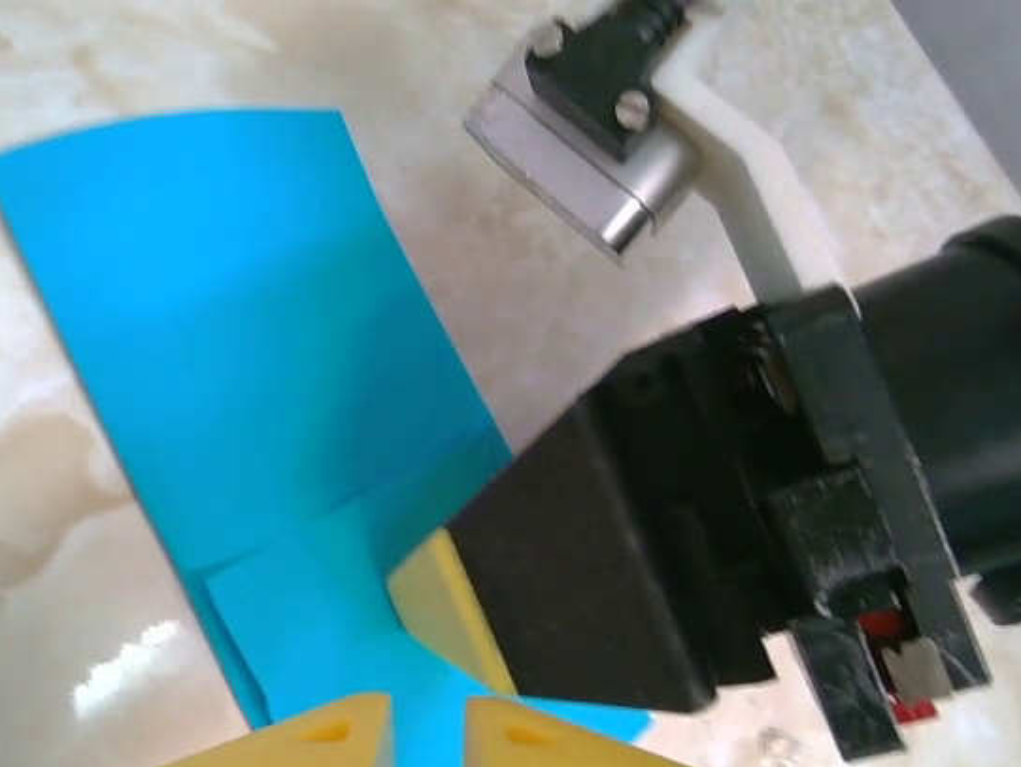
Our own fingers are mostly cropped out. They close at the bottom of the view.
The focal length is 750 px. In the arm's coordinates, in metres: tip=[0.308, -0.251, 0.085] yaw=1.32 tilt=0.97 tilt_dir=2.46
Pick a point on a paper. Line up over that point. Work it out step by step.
Paper: at (229, 322)
Going straight down, the gripper lands at: (246, 742)
Gap right in the image ≈ -0.015 m
Gap up in the image ≈ 0.094 m
Image right, in the arm's axes = (cos(yaw), sin(yaw)) = (cos(1.32), sin(1.32)) = (0.248, 0.969)
Image up, in the arm's axes = (-sin(yaw), cos(yaw)) = (-0.969, 0.248)
Move = gap right * image right + gap up * image up = -0.015 * (0.248, 0.969) + 0.094 * (-0.969, 0.248) = (-0.095, 0.009) m
Goal = tip + move = (0.308, -0.251) + (-0.095, 0.009) = (0.213, -0.242) m
Distance to move = sqrt((-0.095)^2 + 0.009^2) = 0.095 m
Already lined up (within 0.02 m)? 0.095 >= 0.02, so no
